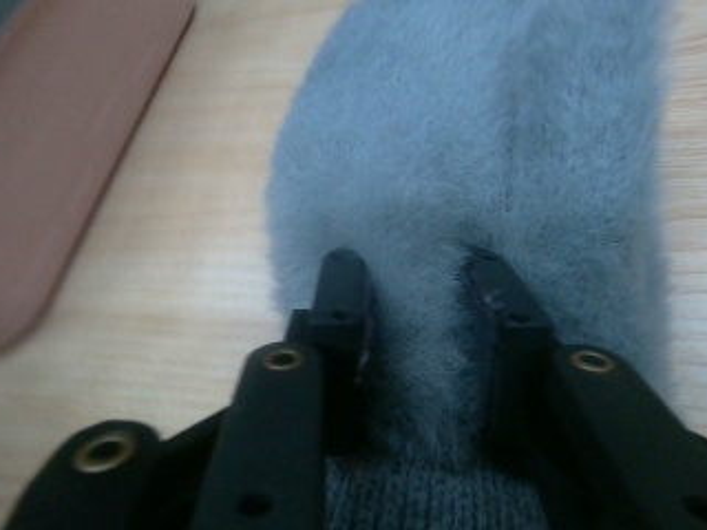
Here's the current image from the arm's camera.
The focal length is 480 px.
- Tell me how far into the scene the stacked grey mittens at [469, 166] sits, measured from the camera. I need it in cm.
- Somewhere near 13.0 cm.
- Depth check: which is nearer the camera, the spot at [118, 43] or the spot at [568, 444]?
- The spot at [568, 444] is the nearer one.
- Next: depth of the spot at [149, 120] minus depth of the spot at [586, 47]. I need it in cm.
- 11.0 cm.
- How much farther from the viewer is the spot at [416, 109] than the spot at [482, 277] in cm?
- 6.1 cm, approximately.
